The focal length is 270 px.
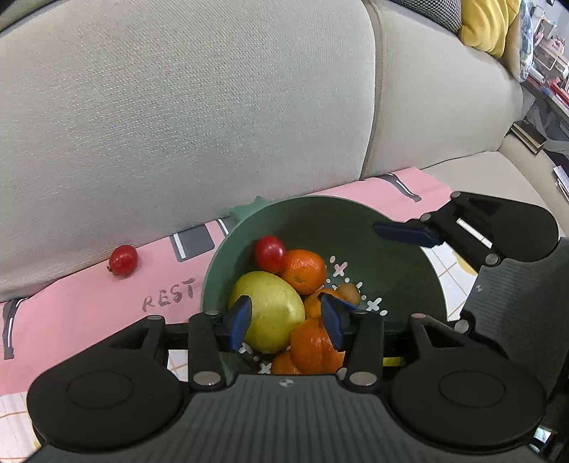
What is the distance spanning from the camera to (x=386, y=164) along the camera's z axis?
0.39m

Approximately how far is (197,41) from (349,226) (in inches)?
8.55

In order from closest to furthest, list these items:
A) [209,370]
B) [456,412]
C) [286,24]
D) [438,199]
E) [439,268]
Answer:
[456,412] < [209,370] < [286,24] < [439,268] < [438,199]

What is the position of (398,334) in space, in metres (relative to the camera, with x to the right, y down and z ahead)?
(0.039, 0.036, 0.088)

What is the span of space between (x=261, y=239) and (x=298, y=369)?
103 mm

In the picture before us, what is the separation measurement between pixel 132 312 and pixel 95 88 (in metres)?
0.20

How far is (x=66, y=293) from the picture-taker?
196 mm

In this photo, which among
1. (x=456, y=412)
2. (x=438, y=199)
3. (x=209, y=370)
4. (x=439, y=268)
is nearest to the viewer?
(x=456, y=412)

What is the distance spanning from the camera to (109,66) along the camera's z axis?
142mm

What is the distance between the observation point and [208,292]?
0.17m

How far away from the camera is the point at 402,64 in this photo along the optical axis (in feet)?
0.97

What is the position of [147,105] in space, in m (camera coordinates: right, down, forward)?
(-0.122, -0.112, 0.180)

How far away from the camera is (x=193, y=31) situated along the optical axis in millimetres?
164

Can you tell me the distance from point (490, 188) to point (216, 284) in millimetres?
560

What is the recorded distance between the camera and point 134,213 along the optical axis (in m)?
0.23

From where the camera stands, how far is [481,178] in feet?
1.51

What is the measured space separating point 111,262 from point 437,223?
0.901 feet

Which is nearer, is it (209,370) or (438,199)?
(209,370)

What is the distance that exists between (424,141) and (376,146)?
0.12m

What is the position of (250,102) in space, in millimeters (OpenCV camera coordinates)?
(-40, -129, 229)

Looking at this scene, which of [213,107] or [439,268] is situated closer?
[213,107]

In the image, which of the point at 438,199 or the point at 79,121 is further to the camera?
the point at 438,199

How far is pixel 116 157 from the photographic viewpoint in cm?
18.8
